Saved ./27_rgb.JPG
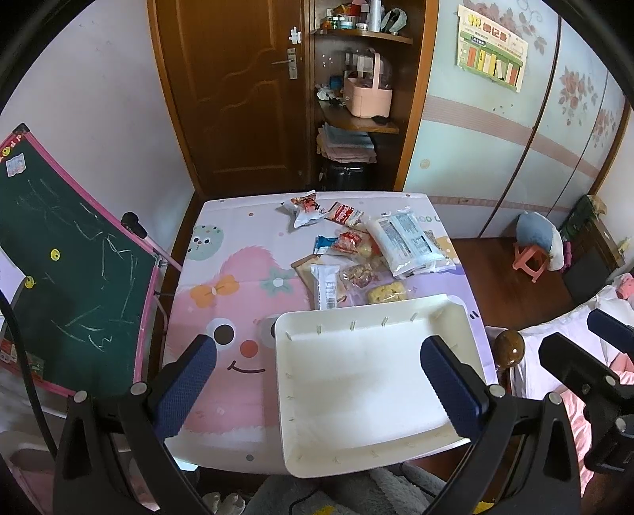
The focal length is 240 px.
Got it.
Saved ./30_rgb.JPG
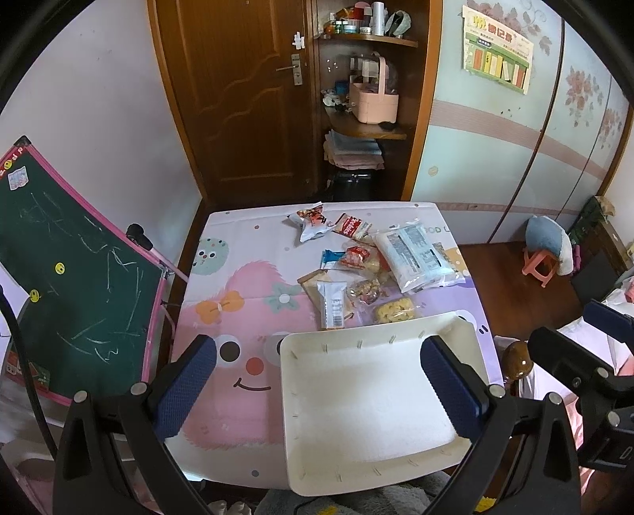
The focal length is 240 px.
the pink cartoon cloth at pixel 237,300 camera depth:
19.0 in
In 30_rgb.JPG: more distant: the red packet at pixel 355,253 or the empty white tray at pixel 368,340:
the red packet
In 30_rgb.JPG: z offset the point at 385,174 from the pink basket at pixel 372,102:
13.6 in
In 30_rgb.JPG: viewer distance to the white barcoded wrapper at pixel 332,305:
16.6 in
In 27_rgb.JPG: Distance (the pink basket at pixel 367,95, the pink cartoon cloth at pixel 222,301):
37.8 in
